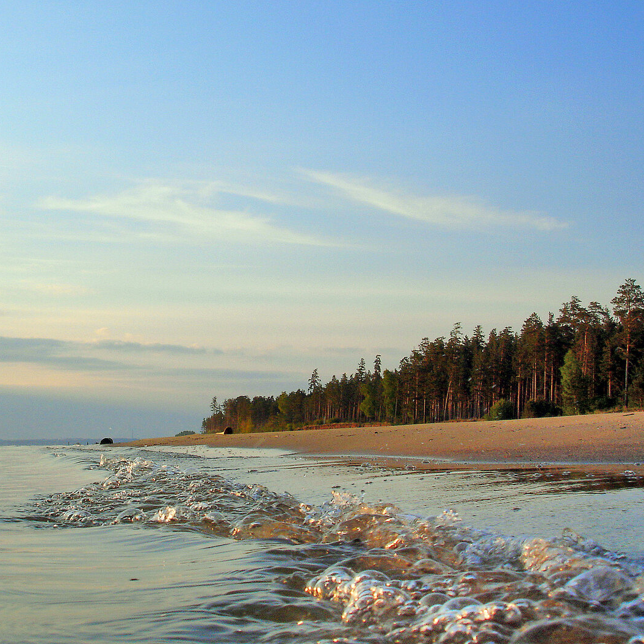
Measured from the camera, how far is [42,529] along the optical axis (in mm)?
6704

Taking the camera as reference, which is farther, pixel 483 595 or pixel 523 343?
pixel 523 343

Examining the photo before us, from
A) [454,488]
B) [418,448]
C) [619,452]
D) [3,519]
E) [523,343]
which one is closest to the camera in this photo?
[3,519]

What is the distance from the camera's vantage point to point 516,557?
4262mm

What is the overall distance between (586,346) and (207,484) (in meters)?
59.8

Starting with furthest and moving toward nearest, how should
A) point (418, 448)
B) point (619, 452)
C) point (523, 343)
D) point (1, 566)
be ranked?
point (523, 343) → point (418, 448) → point (619, 452) → point (1, 566)

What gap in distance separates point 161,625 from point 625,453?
12.0m

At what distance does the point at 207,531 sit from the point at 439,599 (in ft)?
12.1

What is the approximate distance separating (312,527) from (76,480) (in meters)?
8.84

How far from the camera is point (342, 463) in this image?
15944 mm

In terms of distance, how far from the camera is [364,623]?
10.6 ft

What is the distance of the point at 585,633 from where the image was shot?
9.11ft

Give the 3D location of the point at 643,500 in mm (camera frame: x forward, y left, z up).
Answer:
(6626, -3593, -2001)

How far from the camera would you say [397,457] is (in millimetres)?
17194

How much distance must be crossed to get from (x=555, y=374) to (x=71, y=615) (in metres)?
76.0

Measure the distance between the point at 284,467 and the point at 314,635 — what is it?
12686 millimetres

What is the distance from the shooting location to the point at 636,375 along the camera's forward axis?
54247mm

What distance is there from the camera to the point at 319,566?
453cm

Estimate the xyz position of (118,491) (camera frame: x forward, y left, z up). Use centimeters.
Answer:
(1044, 364, -302)

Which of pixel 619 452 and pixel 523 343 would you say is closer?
pixel 619 452

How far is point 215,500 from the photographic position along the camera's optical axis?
8442 mm

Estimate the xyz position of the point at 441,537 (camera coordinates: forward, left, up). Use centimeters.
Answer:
(495, -100, -181)

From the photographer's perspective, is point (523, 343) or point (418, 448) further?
point (523, 343)
